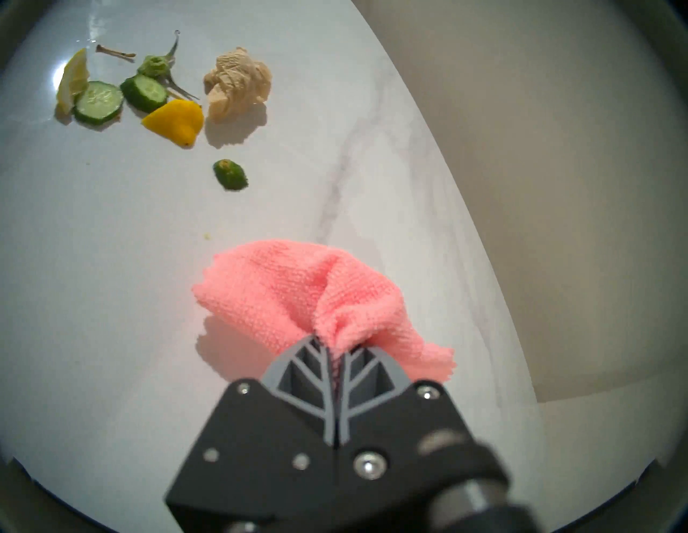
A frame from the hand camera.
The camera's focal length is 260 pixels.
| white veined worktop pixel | <111, 260> |
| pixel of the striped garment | Not in view. |
